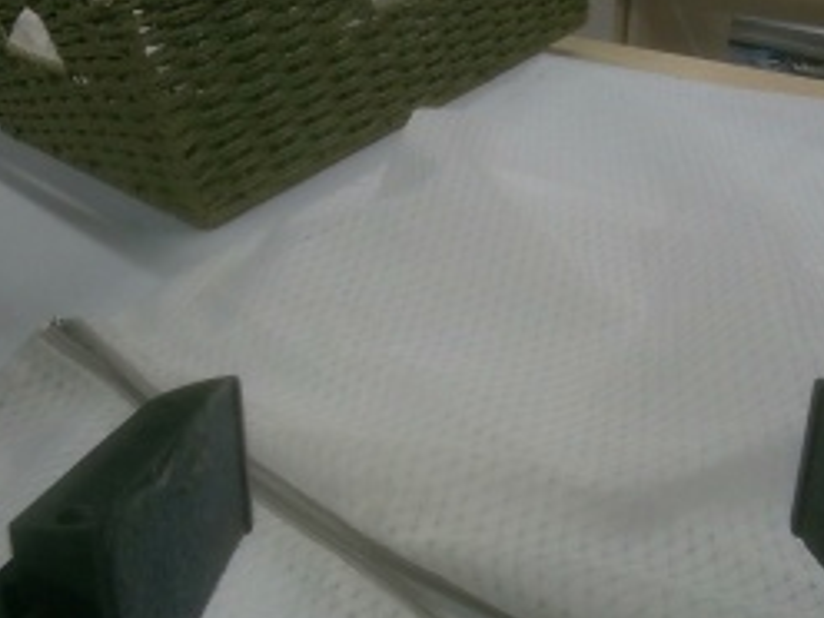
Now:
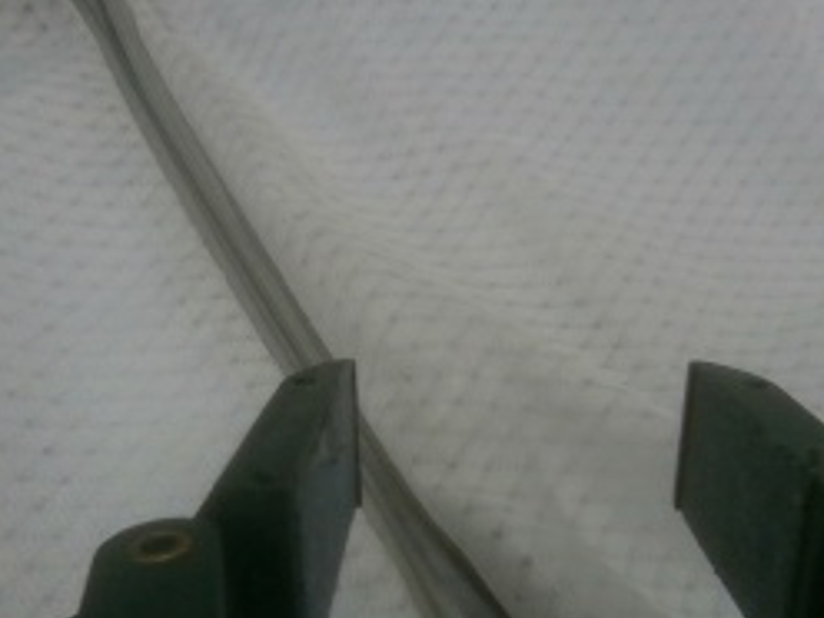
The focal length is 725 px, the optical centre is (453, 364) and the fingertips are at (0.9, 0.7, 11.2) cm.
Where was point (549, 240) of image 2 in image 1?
[431, 396]
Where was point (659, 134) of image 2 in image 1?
[478, 315]
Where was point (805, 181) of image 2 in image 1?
[575, 308]
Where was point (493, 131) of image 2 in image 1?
[376, 348]
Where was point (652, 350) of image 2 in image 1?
[516, 432]
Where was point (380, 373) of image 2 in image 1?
[356, 496]
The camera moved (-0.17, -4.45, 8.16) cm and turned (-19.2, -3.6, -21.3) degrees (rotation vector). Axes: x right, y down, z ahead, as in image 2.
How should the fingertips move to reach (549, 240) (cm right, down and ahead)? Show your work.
In image 1: (431, 396)
Lens distortion: small
Corrected for the turn = (431, 396) rotated by (19.2, 3.6, 21.3) degrees = (512, 151)
Parallax in y = 151 - 240 = -89 px
Pixels from centre = 151 - 364 = -213 px
Depth = (focal length * move down - pixels from centre * move ahead) / parallax = (725 * (-4.45) - (-213) * 8.16) / (-89) = (-3226.25 - (-1738.08)) / (-89) = -1488.17 / (-89) = 16.7 cm
Right of the camera = (x - centre x) * depth / focal length = (549 - 453) * 16.7 / 725 = 2.2 cm
Down from the camera = (y - centre y) * depth / focal length = (240 - 364) * 16.7 / 725 = -2.9 cm
Offset = (right, down, depth) - fingertips = (2.2, -2.9, 16.7) - (0.9, 0.7, 11.2) = (1.3, -3.6, 5.5) cm
Between the fingers? no
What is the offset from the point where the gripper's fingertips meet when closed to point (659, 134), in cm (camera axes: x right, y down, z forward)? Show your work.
In image 1: (478, 315)
Lens distortion: small
Corrected for the turn = (478, 315) rotated by (19.2, 3.6, 21.3) degrees = (592, 83)
Parallax in x = 592 - 659 = -67 px
Pixels from centre = 592 - 453 = 139 px
Depth = (focal length * move right - pixels from centre * move ahead) / parallax = (725 * (-0.17) - 139 * 8.16) / (-67) = (-123.25 - 1134.24) / (-67) = -1257.49 / (-67) = 18.8 cm
Right of the camera = (x - centre x) * depth / focal length = (659 - 453) * 18.8 / 725 = 5.3 cm
Down from the camera = (y - centre y) * depth / focal length = (134 - 364) * 18.8 / 725 = -6.0 cm
Offset = (right, down, depth) - fingertips = (5.3, -6.0, 18.8) - (0.9, 0.7, 11.2) = (4.4, -6.7, 7.6) cm
Between the fingers? no
